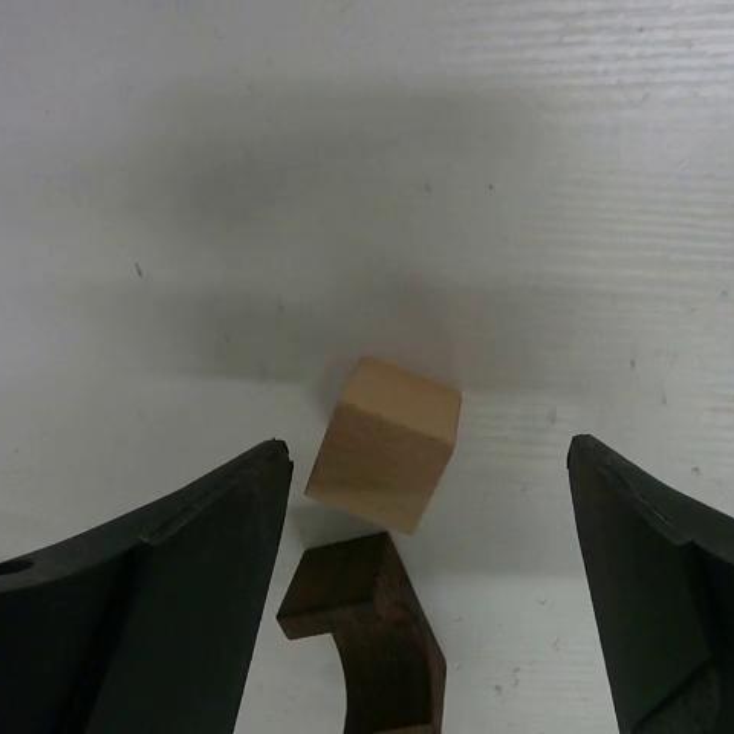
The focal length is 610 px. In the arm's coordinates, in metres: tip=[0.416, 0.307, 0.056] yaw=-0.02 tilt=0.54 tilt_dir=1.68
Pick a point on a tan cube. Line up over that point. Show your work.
Tan cube: at (390, 439)
Going straight down, the gripper lands at: (428, 449)
Error right in the image ~ -0.007 m
Error up in the image ~ 0.008 m
Image right, in the arm's axes = (cos(yaw), sin(yaw)) = (cos(-0.02), sin(-0.02)) = (1.000, -0.020)
Image up, in the arm's axes = (-sin(yaw), cos(yaw)) = (0.020, 1.000)
Move = error right * image right + error up * image up = -0.007 * (1.000, -0.020) + 0.008 * (0.020, 1.000) = (-0.007, 0.008) m
Goal = tip + move = (0.416, 0.307) + (-0.007, 0.008) = (0.409, 0.315) m
Length of the move = sqrt((-0.007)**2 + 0.008**2) = 0.011 m
Lined up before the move (within 0.02 m)? 0.011 < 0.02, so yes
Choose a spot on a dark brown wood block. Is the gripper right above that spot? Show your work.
Dark brown wood block: at (349, 592)
Going straight down, the gripper lands at: (428, 449)
Error right in the image ~ -0.024 m
Error up in the image ~ -0.045 m
Image right, in the arm's axes = (cos(yaw), sin(yaw)) = (cos(-0.02), sin(-0.02)) = (1.000, -0.020)
Image up, in the arm's axes = (-sin(yaw), cos(yaw)) = (0.020, 1.000)
Move = error right * image right + error up * image up = -0.024 * (1.000, -0.020) + (-0.045) * (0.020, 1.000) = (-0.025, -0.045) m
Goal = tip + move = (0.416, 0.307) + (-0.025, -0.045) = (0.391, 0.262) m
Length of the move = sqrt((-0.025)**2 + (-0.045)**2) = 0.051 m
Lined up (within 0.02 m)? 0.051 >= 0.02, so no
